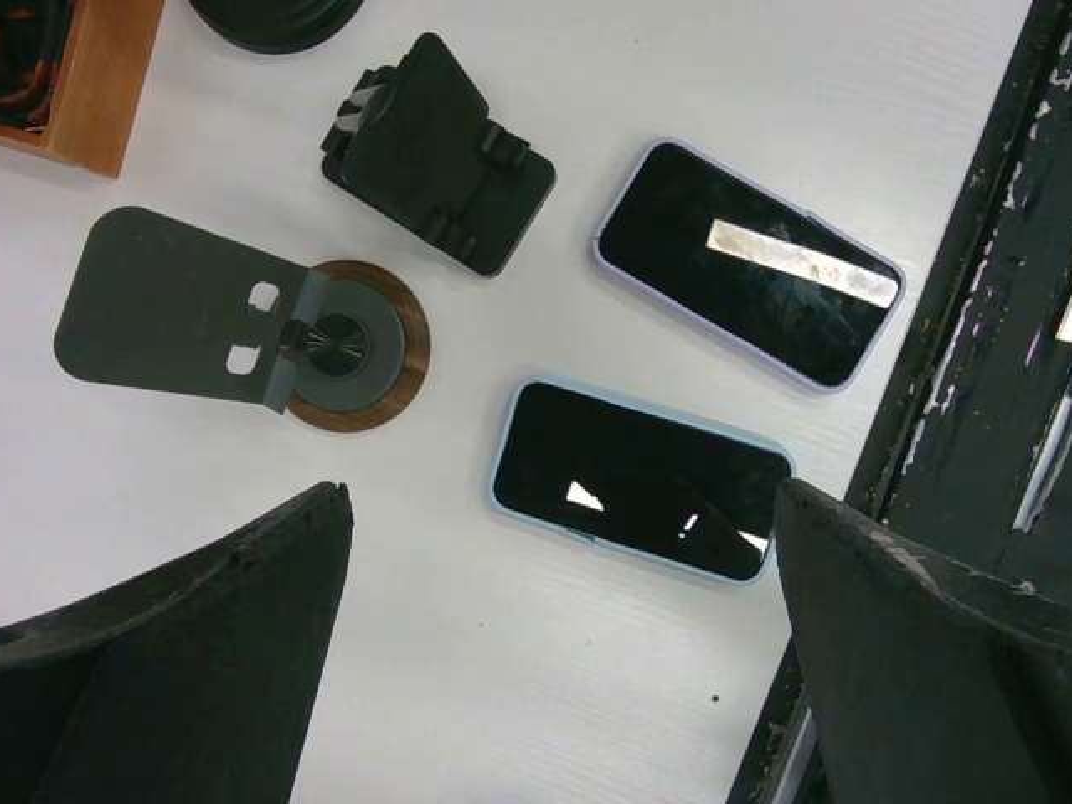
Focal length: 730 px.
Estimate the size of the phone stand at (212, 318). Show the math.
Real size ≈ 16.9 cm
Endpoints: (73, 284), (426, 370)
Size in the image = √((426 − 73)² + (370 − 284)²) = 363 px
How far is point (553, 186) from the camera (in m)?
0.38
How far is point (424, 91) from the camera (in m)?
0.29
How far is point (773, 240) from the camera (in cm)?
36.5
